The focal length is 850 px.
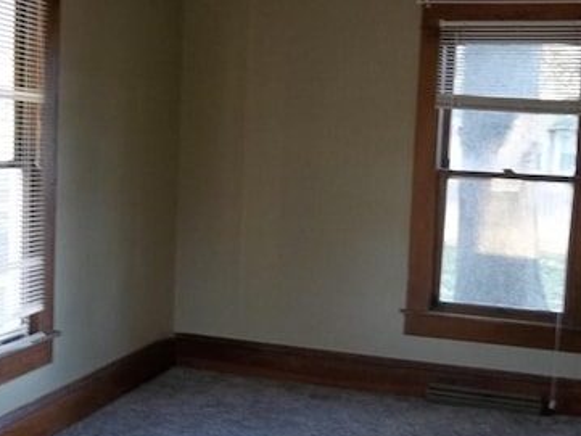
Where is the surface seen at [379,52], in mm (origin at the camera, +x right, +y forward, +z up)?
(465, 4538, 875)

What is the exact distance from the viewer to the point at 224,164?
4823mm

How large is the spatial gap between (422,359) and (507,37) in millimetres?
1723

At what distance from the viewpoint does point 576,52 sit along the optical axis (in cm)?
427

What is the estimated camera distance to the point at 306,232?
4729 mm

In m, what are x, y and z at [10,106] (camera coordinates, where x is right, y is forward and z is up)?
(-1.11, 3.34, 0.44)

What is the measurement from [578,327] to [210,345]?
1.99m

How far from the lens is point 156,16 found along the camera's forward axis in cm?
448

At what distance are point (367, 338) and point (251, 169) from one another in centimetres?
114

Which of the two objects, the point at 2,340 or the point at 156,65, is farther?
the point at 156,65

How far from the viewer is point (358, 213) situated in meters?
4.64

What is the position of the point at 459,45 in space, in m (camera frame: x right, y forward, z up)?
(0.86, 4.41, 0.88)

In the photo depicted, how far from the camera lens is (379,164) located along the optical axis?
4.58 metres

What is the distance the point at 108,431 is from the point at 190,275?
4.35ft

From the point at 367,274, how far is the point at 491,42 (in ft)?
4.46

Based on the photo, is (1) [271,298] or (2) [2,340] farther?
(1) [271,298]

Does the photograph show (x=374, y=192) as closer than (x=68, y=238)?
No

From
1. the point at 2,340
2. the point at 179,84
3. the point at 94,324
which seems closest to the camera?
the point at 2,340

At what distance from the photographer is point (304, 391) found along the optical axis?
4569mm

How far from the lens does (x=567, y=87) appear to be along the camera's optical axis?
4.28 meters

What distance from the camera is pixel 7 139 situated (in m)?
3.34

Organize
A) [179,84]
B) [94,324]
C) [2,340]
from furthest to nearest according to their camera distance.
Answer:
[179,84] → [94,324] → [2,340]

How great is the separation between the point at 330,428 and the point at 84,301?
4.27 ft
